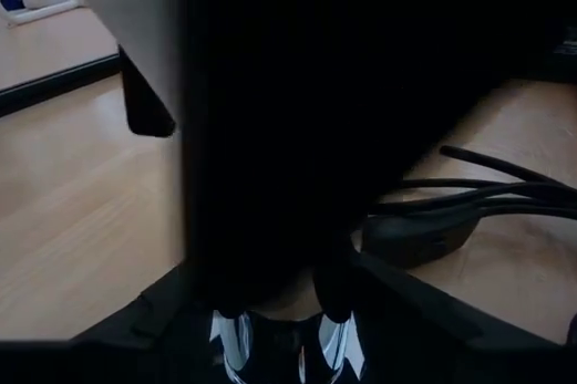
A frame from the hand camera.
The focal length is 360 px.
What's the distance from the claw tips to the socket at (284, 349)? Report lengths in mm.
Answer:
The Euclidean distance from the gripper fingertips to the socket at (284, 349) is 24 millimeters.
